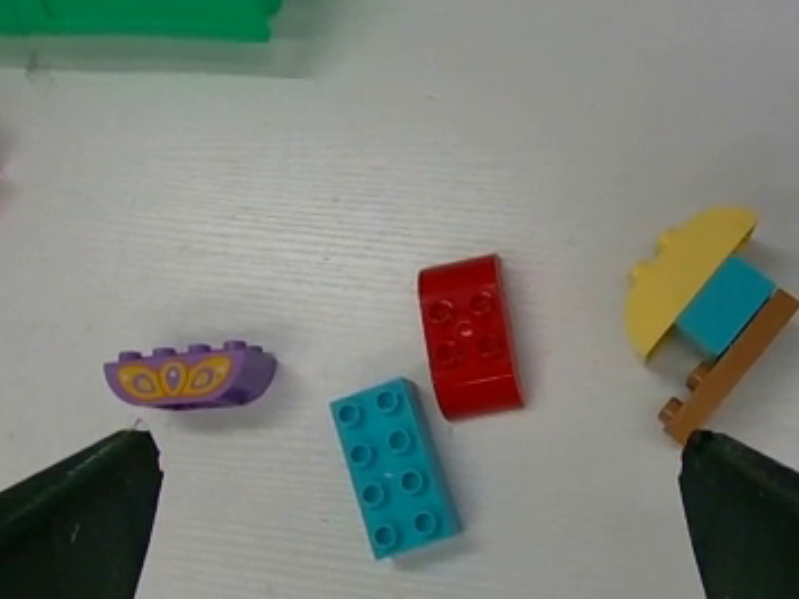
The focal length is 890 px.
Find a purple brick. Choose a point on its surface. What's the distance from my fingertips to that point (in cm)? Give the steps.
Where the fingertips would meet: pixel (414, 450), depth ≈ 14.9 cm
Purple brick: pixel (205, 375), depth ≈ 34.7 cm
Forward = object depth − fingertip depth = 34.7 − 14.9 = 19.8 cm
Right of the fingertips ≈ -8.2 cm
Down from the fingertips ≈ -0.1 cm
Distance = √(forward² + right² + down²) = √(19.8² + (-8.2)² + (-0.1)²) = 21.4 cm
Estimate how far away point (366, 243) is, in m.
0.372
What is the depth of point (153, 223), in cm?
39.9
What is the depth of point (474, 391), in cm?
33.5
